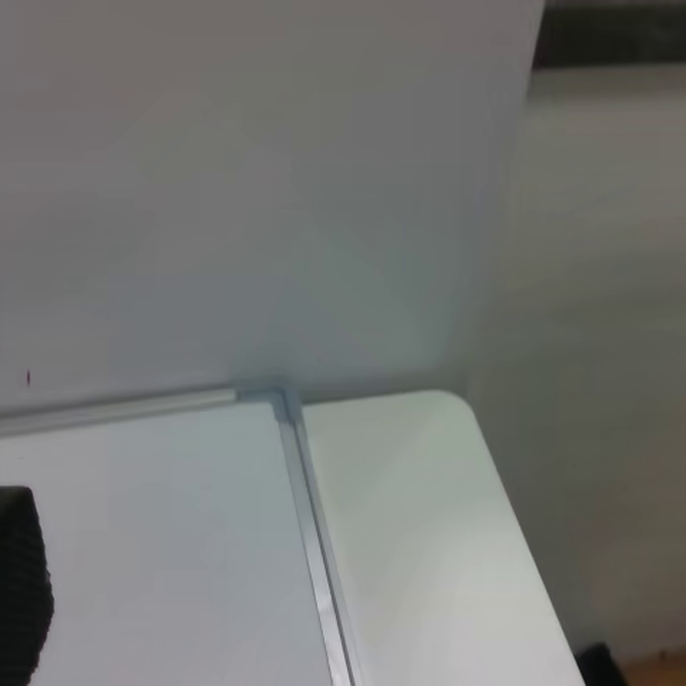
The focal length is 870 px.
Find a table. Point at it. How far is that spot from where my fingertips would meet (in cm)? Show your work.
Where the fingertips would meet: pixel (404, 560), depth ≈ 12.0 cm
Table: pixel (412, 542), depth ≈ 59.5 cm
Forward = object depth − fingertip depth = 59.5 − 12.0 = 47.5 cm
Right of the fingertips ≈ 1.5 cm
Down from the fingertips ≈ 10.6 cm
Straight-line distance = √(forward² + right² + down²) = √(47.5² + 1.5² + 10.6²) = 48.7 cm
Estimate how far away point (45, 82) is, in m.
0.469
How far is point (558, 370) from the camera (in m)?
0.794
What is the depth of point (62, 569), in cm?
56.5
